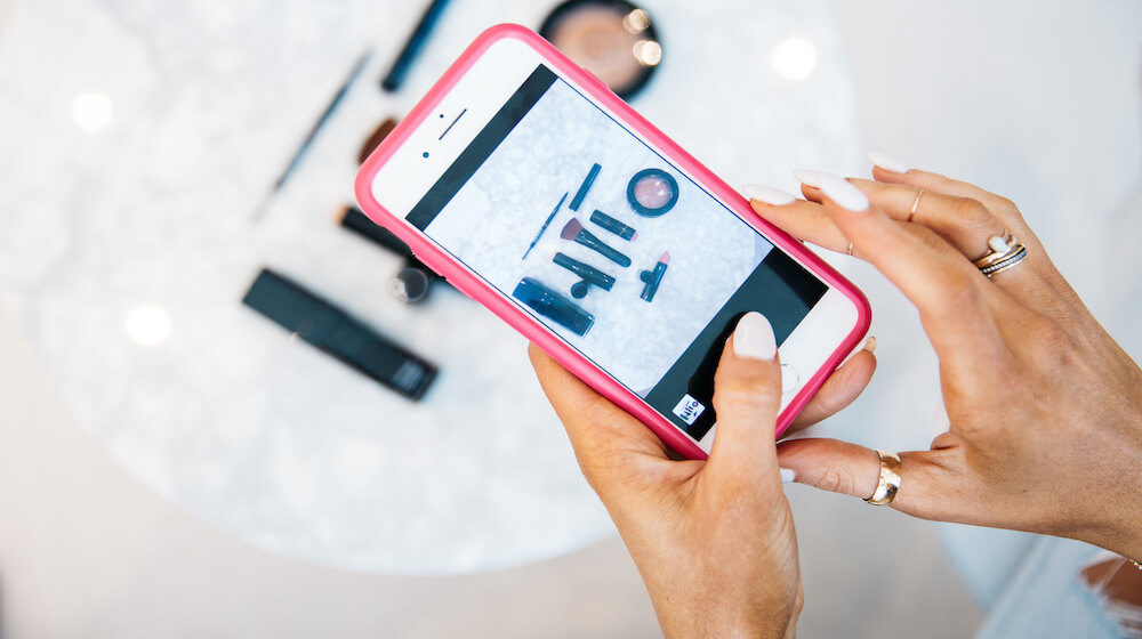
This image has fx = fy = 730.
In the real scene, the pink phone case at column 535, row 325 and the smartphone at column 598, row 235 are separated by 3.2 centimetres, point to point.
The real width of the pink phone case at column 535, row 325 is roughly 6.8 centimetres.
Measured end to end, the smartphone at column 598, row 235 is approximately 14.1 centimetres.
The estimated depth of the smartphone at column 598, row 235 from the camera is 21.0 centimetres.
